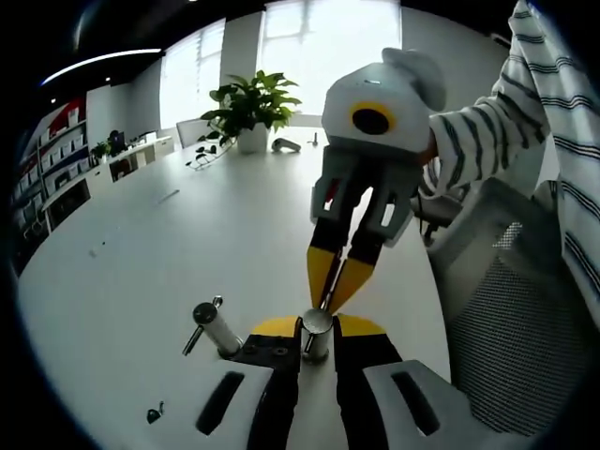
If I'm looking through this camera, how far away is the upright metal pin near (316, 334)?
0.111 m.
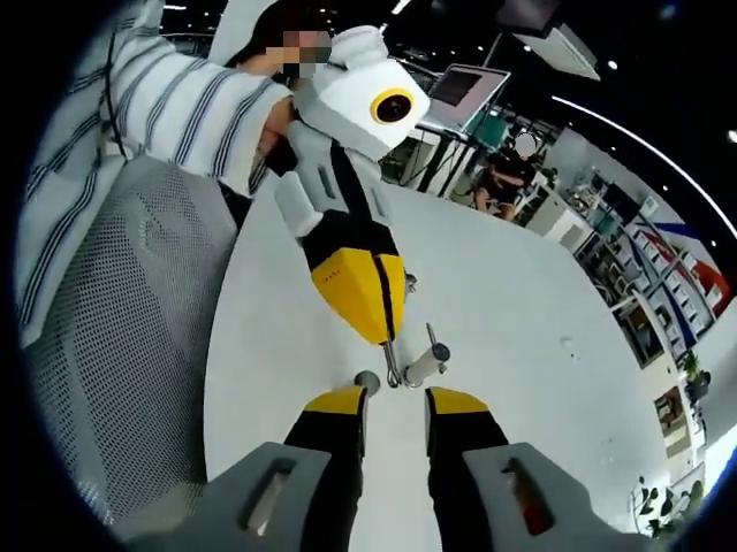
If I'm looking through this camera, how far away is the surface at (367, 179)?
0.157 m.
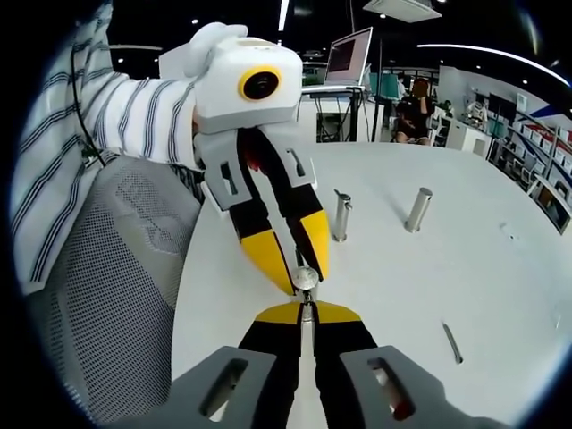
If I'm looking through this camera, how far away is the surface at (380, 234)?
0.239 m.
